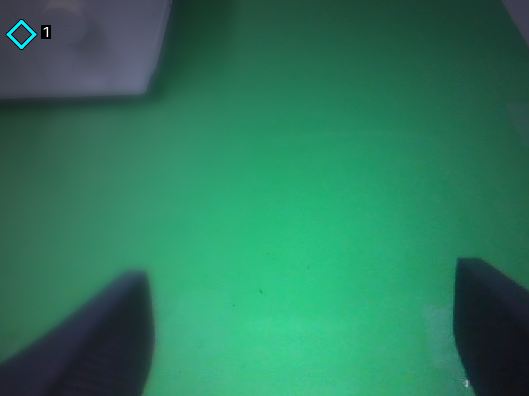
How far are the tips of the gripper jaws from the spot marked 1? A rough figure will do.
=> Looks like 0.45 m.
